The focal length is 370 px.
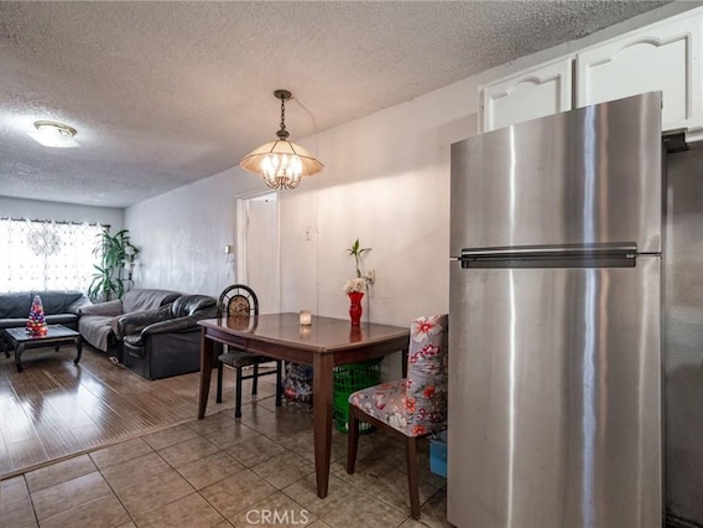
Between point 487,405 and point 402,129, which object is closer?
point 487,405

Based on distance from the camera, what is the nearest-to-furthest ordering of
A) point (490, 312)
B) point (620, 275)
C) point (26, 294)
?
1. point (620, 275)
2. point (490, 312)
3. point (26, 294)

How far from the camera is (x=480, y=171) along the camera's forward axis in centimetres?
157

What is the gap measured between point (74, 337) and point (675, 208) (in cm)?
566

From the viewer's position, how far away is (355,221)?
3015 millimetres

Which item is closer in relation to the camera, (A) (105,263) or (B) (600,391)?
(B) (600,391)

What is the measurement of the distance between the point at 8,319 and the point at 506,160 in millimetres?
7327

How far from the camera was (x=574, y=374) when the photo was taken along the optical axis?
1321 mm

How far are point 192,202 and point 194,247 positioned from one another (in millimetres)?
638

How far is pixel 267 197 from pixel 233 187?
441mm

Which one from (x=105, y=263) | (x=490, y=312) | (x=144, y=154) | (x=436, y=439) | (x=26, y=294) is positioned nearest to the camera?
(x=490, y=312)

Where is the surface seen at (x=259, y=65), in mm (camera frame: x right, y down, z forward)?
(-546, -1173, 2180)

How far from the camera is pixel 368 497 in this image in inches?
74.8

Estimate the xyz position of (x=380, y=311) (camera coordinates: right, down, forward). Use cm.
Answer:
(22, 36, 281)

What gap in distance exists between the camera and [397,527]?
5.53ft

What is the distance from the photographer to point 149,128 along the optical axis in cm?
319

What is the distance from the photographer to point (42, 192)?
5807 millimetres

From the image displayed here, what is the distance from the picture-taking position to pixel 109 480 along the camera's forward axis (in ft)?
6.63

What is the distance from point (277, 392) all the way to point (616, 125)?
113 inches

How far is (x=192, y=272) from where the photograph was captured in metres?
5.25

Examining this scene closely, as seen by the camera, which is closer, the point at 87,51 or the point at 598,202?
the point at 598,202

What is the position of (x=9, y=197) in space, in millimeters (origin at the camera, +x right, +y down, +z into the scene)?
(-5733, -1109, 6109)

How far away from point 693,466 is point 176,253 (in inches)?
230
